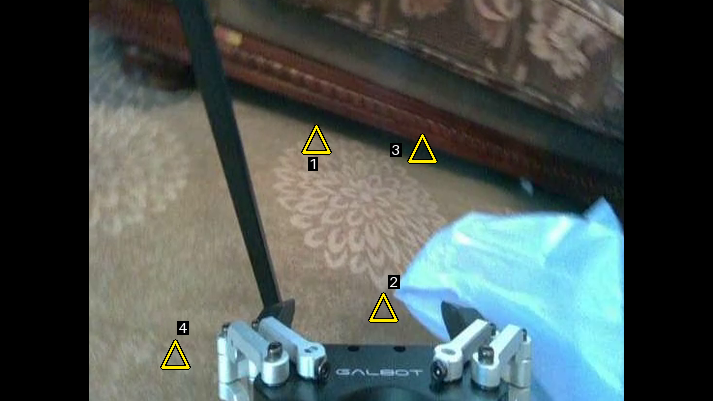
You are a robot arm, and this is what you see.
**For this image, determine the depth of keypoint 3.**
104.2cm.

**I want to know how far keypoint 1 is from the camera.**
84.6cm.

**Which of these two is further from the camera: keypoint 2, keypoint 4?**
Keypoint 2.

